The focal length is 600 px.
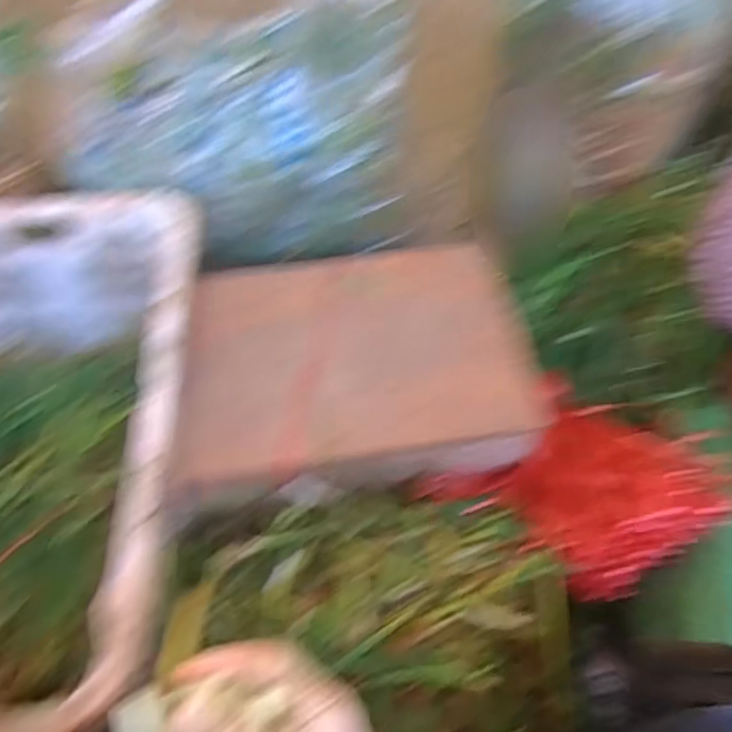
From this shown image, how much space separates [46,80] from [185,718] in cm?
94.7

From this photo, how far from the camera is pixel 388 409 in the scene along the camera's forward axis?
73.5 cm

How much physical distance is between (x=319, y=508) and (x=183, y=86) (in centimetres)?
69.8

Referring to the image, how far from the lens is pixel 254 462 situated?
0.751 meters

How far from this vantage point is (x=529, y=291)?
942mm

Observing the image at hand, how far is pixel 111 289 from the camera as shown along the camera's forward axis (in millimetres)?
1055

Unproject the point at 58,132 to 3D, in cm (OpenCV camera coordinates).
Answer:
(-49.7, -37.6, 96.0)

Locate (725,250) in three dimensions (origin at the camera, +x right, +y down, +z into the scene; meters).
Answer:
(0.343, -0.110, 0.567)

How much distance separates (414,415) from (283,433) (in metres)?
0.168

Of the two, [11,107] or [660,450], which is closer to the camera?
[660,450]

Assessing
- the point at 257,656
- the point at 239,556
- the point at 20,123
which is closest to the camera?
the point at 257,656

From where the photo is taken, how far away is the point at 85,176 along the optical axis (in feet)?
3.080

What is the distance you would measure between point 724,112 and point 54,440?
4.036ft

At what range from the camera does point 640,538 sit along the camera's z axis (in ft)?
2.267

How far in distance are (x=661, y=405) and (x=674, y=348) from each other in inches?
3.35

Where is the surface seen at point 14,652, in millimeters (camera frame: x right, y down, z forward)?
(-378, 308, 641)

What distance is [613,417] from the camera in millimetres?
872

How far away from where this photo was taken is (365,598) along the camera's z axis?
629 mm

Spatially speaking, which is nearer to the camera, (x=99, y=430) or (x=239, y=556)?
(x=239, y=556)

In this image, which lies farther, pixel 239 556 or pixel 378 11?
pixel 378 11

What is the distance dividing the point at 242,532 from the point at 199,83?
696 millimetres

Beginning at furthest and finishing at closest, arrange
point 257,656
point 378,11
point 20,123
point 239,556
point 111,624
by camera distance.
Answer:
point 20,123
point 378,11
point 239,556
point 111,624
point 257,656

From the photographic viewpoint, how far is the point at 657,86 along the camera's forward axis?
89.3 centimetres
